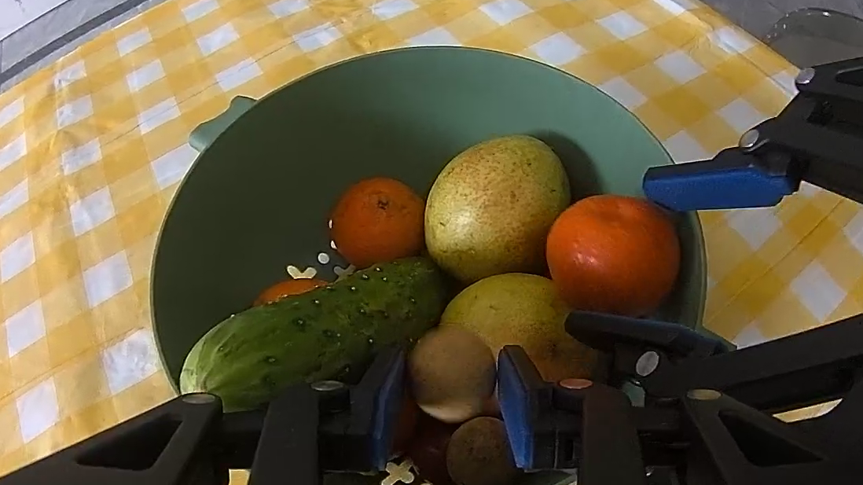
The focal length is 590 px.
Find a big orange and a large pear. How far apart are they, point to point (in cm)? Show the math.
Big orange: pixel (612, 255), depth ≈ 18.4 cm
Large pear: pixel (498, 207), depth ≈ 22.9 cm
Difference across the image ≈ 3.7 cm
Depth difference = 22.9 - 18.4 = 4.5 cm
Distance = sqrt(difference across the image^2 + depth difference^2) = sqrt(3.7^2 + 4.5^2) = 5.8 cm
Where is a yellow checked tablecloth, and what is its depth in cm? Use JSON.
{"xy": [15, 247], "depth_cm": 30.1}
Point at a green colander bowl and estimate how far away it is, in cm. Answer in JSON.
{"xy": [258, 168], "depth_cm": 24.5}
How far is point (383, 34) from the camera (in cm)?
39.5
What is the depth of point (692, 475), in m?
0.081
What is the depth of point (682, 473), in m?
0.087
